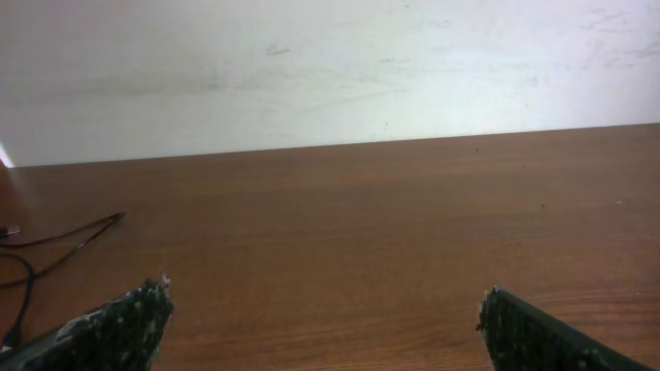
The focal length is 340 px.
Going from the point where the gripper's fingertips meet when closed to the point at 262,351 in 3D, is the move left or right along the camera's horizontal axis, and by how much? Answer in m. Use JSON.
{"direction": "left", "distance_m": 0.054}

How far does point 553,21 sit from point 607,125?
0.836ft

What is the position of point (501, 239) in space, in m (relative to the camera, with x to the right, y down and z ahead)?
(0.193, 0.060, 0.376)

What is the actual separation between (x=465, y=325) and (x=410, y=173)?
27.5cm

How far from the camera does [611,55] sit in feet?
1.905

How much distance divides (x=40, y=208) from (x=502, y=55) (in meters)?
0.767

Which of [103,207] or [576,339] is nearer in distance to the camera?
[576,339]

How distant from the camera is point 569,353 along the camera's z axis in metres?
0.065

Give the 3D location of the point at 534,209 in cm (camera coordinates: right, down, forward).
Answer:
(26.0, 3.0, 42.3)

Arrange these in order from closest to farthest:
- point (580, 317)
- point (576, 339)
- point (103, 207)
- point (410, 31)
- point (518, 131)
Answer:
point (576, 339), point (580, 317), point (103, 207), point (410, 31), point (518, 131)

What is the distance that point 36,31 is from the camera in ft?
1.679

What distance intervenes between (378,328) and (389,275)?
6.4 cm

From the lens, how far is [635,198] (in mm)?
434

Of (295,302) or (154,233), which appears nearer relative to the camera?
(295,302)

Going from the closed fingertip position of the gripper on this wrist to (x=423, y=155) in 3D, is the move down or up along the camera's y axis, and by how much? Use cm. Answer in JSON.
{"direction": "up", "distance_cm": 8.8}

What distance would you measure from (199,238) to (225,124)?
268 mm

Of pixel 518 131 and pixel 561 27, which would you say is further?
pixel 518 131

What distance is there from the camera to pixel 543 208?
0.424m

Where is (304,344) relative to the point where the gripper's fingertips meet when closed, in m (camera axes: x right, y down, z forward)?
(-0.020, 0.096, 0.178)

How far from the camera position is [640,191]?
45.0cm

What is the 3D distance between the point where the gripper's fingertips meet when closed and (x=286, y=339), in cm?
21.0

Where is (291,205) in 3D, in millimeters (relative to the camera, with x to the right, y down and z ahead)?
(-54, 26, 459)

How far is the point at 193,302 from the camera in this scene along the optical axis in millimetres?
317

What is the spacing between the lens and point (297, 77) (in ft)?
1.873

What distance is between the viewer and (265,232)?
0.408 metres

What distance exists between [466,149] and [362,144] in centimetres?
18.4

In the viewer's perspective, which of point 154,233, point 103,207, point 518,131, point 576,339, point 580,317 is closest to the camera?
point 576,339
